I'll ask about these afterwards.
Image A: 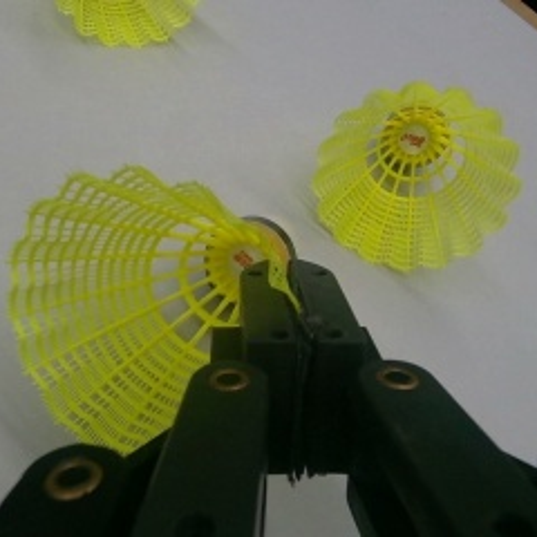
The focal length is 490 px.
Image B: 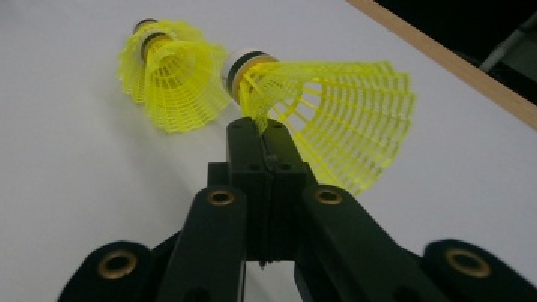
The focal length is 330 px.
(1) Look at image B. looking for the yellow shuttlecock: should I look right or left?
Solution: Left.
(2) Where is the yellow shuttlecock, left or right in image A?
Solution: Right.
